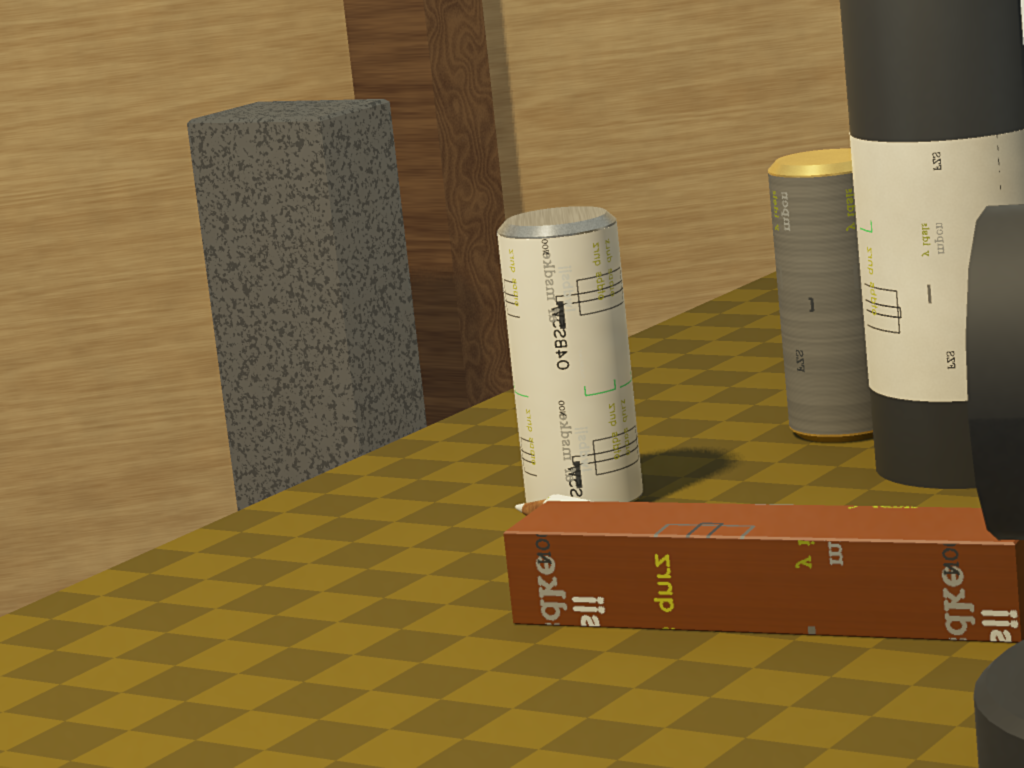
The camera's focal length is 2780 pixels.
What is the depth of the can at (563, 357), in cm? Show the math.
Actual size ≈ 5.2 cm
Edges: (511, 363), (628, 351)
Apparent size = √((628 − 511)² + (363 − 351)²) = 118 px
Distance from the camera = focal length × actual size / apparent size = 2780 × 5.2 / 118 = 122.5 cm
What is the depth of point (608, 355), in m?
1.23
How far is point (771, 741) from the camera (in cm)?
95.1
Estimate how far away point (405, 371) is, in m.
3.01
